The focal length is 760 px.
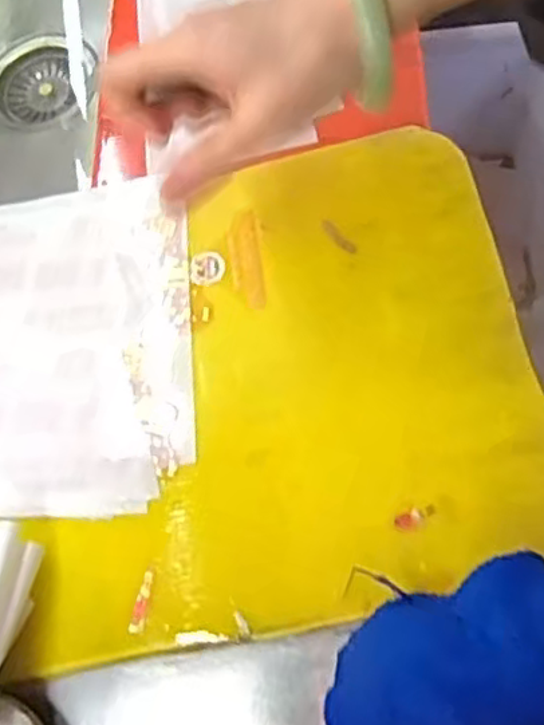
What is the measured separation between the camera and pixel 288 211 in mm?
431

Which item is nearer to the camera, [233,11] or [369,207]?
[233,11]

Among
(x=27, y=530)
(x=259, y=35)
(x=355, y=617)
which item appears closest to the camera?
(x=259, y=35)

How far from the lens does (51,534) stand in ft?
1.357

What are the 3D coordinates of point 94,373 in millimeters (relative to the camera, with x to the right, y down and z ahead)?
(-98, 2, 434)

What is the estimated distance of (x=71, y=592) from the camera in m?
0.405

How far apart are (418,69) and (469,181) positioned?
0.089 metres

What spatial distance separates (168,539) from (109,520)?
3.4cm

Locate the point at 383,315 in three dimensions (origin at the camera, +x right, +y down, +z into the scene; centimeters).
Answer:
(6.0, -2.8, 40.9)

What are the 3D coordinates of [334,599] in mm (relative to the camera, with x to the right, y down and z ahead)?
(29, 101, 374)

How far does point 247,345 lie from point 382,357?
0.074m

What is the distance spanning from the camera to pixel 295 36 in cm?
29.9

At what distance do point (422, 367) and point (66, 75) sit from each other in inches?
17.96

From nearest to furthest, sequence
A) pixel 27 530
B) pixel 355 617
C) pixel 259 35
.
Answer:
pixel 259 35, pixel 355 617, pixel 27 530

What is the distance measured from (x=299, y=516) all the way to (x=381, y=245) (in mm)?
146

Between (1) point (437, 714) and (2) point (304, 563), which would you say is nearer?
(1) point (437, 714)

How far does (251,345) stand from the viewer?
0.422 m

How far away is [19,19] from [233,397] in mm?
464

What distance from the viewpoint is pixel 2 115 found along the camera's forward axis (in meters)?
0.635

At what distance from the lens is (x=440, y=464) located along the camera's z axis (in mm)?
383

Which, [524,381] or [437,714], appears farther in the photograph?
[524,381]

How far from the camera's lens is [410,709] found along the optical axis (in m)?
0.318

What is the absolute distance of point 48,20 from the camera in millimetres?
659
